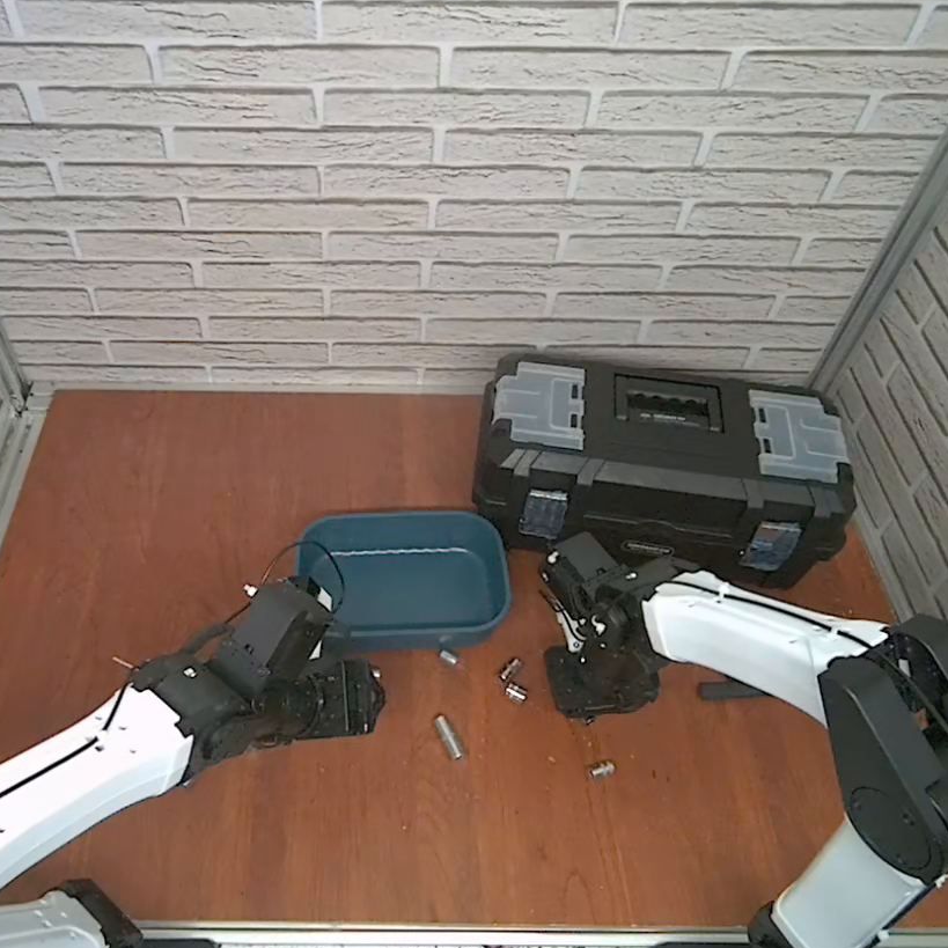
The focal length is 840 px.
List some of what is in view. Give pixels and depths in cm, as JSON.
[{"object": "black grey toolbox", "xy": [727, 477], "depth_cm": 91.6}]
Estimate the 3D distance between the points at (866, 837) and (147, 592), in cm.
77.3
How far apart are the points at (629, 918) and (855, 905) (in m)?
0.27
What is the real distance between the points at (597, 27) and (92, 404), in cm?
82.1
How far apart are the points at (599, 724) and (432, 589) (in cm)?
24.6
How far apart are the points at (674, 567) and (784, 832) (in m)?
0.36
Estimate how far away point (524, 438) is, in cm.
94.1
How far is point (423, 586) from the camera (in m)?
1.04
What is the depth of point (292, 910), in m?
0.81
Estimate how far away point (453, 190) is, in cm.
101.9
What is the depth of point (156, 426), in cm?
119.1
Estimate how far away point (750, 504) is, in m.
0.90
